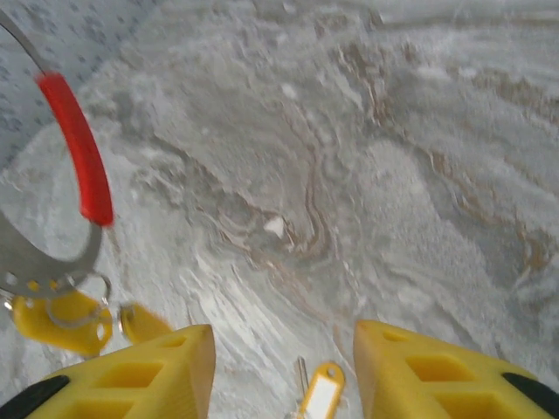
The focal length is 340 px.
- If you're looking at the yellow tag at column 320, row 401 in the image and want to look at the yellow key at column 86, row 340 next, which way do you shift your gaze, right or left?
- Left
- From the camera's view, if the gripper moved a little rightward, would the space between it and the yellow key at column 86, row 340 get smaller or larger?
- Larger
- Sorting objects by depth in ascending order, with depth measured from the camera, which comes last, the yellow key at column 86, row 340 or the yellow tag at column 320, row 401?
- The yellow tag
- If the yellow tag at column 320, row 401 and the yellow key at column 86, row 340 were lined up directly in front of the lens without changing how far each is from it, which would be at least partly hidden, the yellow tag at column 320, row 401 or the yellow key at column 86, row 340?
- The yellow tag
